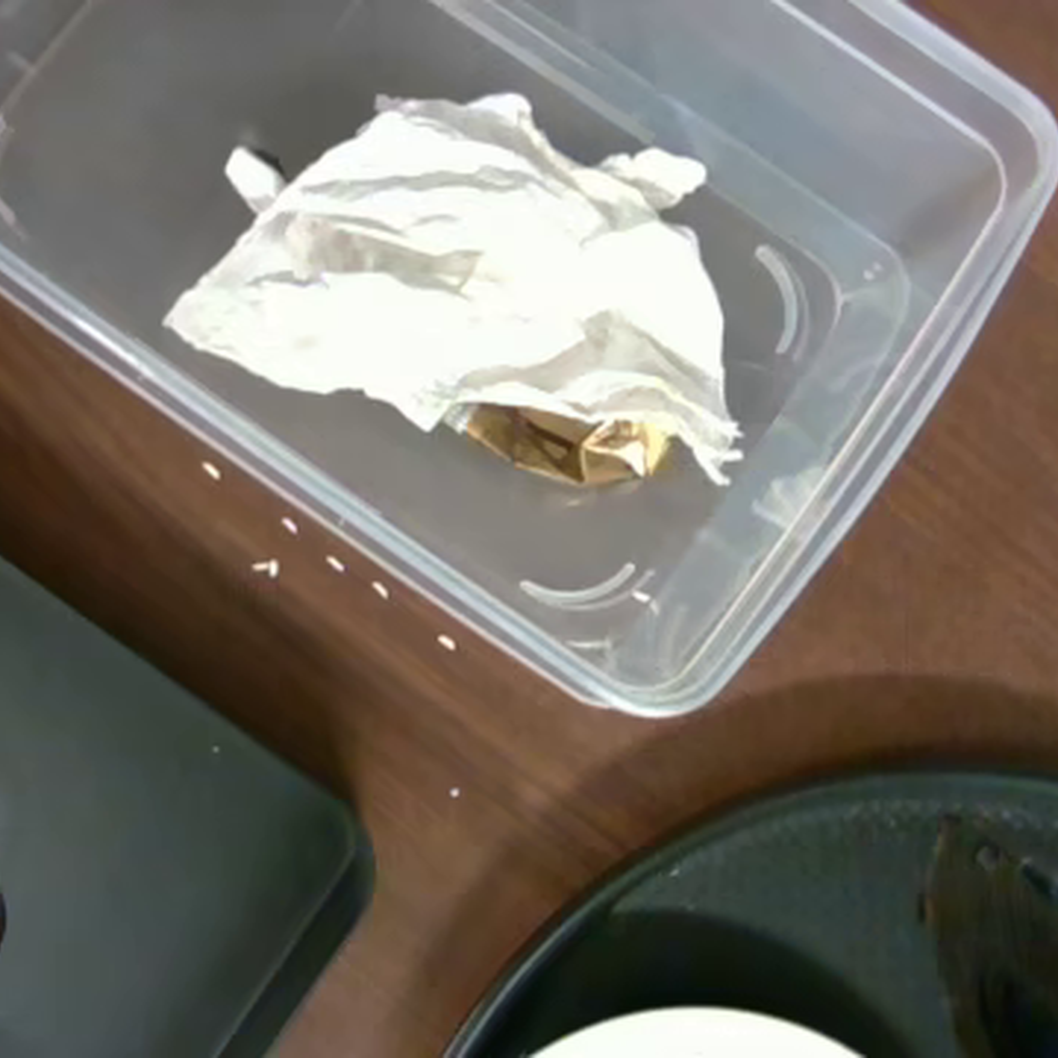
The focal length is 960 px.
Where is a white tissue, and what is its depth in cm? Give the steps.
Location: (456, 274)
Edges: (254, 223), (717, 306)
Span in the image = √((717 - 254)² + (306 - 223)²) = 470 px
Real span ≈ 14.7 cm
Depth = focal length × real span / span in the image = 960 × 14.7 / 470 = 30.0 cm
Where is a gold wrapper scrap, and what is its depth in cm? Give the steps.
Location: (580, 454)
Edges: (464, 434), (659, 461)
Span in the image = √((659 - 464)² + (461 - 434)²) = 197 px
Real span ≈ 6.2 cm
Depth = focal length × real span / span in the image = 960 × 6.2 / 197 = 30.2 cm
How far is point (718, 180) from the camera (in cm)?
34.2
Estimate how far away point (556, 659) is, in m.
0.311
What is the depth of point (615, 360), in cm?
29.5
